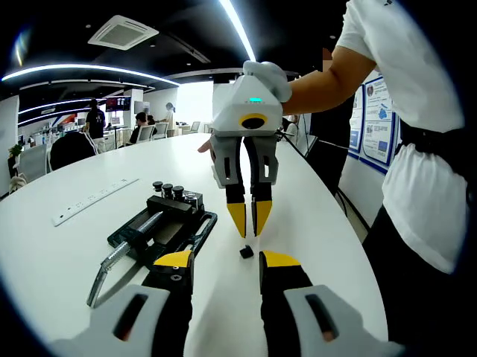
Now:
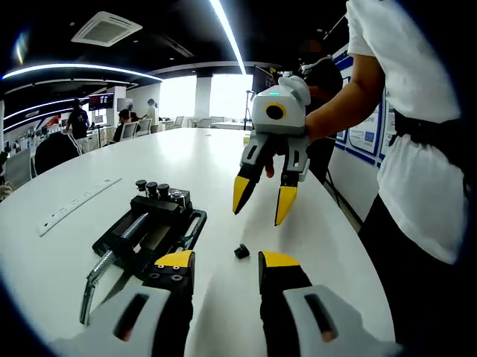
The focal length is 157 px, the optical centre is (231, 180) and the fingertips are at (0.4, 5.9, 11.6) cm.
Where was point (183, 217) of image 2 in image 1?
[195, 218]
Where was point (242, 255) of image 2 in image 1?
[247, 255]
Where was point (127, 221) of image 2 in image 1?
[142, 217]
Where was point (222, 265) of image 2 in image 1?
[228, 264]
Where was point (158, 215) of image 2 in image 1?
[172, 213]
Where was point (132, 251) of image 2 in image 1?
[145, 244]
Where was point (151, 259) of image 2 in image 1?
[162, 253]
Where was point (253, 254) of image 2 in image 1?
[256, 254]
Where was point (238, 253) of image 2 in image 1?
[243, 253]
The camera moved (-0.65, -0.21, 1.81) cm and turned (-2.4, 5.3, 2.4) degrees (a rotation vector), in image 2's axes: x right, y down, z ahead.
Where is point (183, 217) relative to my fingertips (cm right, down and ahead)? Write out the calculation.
Match in image 1: (195, 218)
Lens distortion: small
Corrected for the turn = (195, 218) rotated by (2.4, -5.3, -2.4) degrees = (181, 214)
Parallax in y = 214 - 217 = -3 px, too small to triangulate
Estimated depth: about 22.1 cm
Right of the camera: about -7.1 cm
Down from the camera: about 5.5 cm
From the fingertips = (right, down, depth) - fingertips = (-7.1, 5.5, 22.1) - (0.4, 5.9, 11.6) = (-7.5, -0.4, 10.5) cm
Between the fingers? no
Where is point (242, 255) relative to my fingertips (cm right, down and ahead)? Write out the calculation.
Match in image 1: (247, 255)
Lens distortion: small
Corrected for the turn = (247, 255) rotated by (2.4, -5.3, -2.4) degrees = (235, 246)
Parallax in y = 246 - 255 = -9 px, too small to triangulate
Estimated depth: about 18.1 cm
Right of the camera: about 1.4 cm
Down from the camera: about 9.5 cm
From the fingertips = (right, down, depth) - fingertips = (1.4, 9.5, 18.1) - (0.4, 5.9, 11.6) = (1.0, 3.6, 6.5) cm
Between the fingers? no
